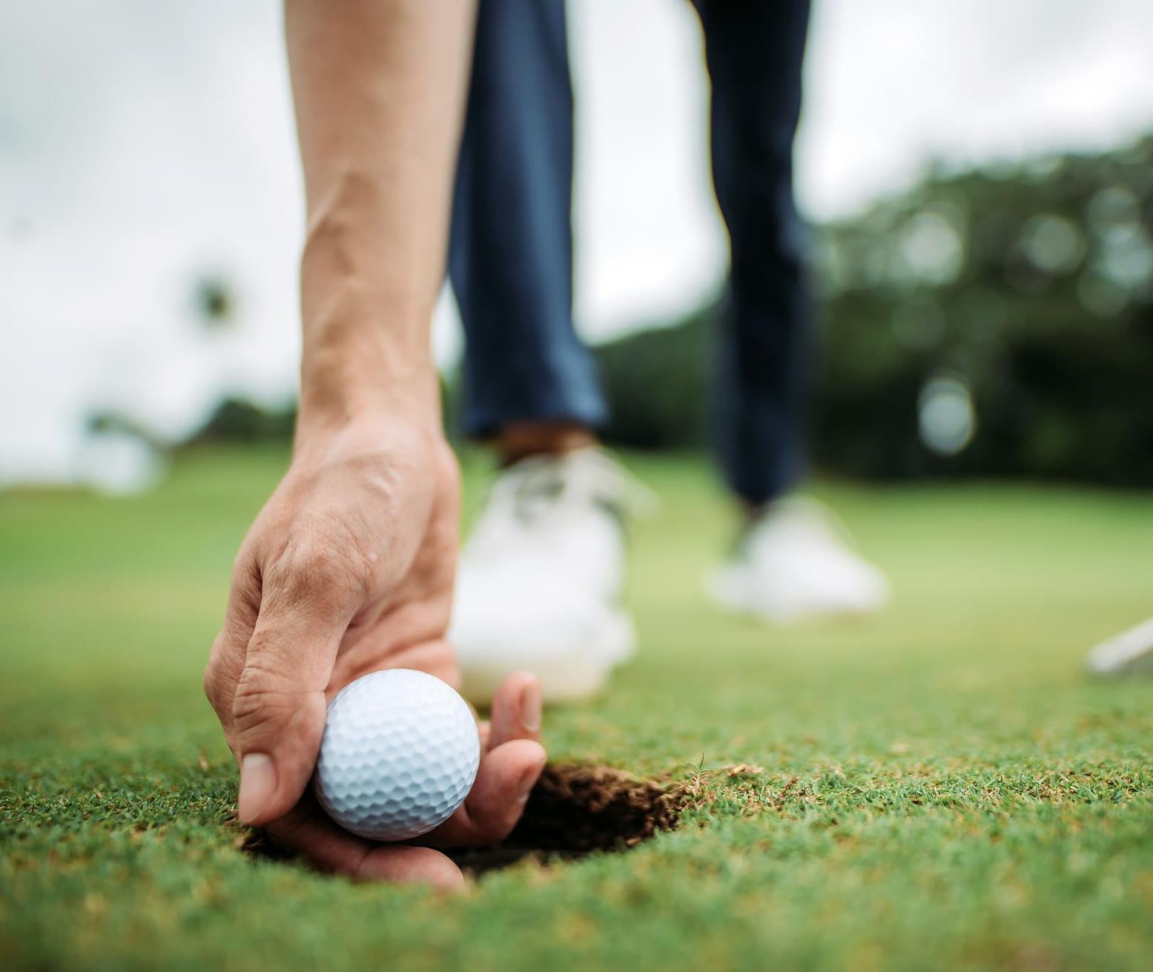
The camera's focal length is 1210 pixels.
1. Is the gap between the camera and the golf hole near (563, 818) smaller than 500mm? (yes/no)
yes
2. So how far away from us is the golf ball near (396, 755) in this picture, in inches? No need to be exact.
11in
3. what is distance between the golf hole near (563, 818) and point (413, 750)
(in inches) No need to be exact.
2in
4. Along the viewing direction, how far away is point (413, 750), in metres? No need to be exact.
0.28m
